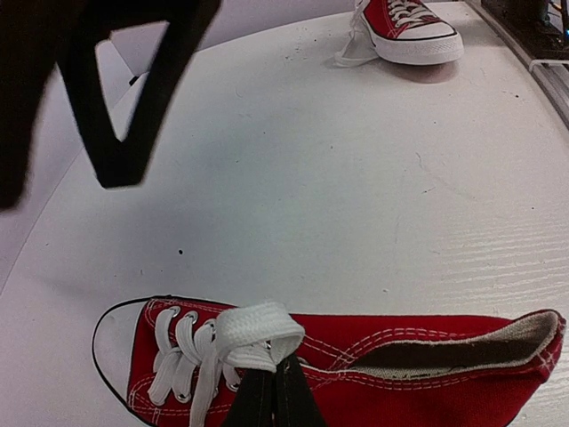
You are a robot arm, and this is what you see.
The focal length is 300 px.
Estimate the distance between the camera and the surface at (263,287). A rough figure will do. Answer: 194 millimeters or so.
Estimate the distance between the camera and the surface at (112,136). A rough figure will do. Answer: 86 millimeters or so.
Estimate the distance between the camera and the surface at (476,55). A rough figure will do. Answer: 264 millimeters or so.
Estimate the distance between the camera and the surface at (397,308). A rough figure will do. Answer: 156 millimeters or so.
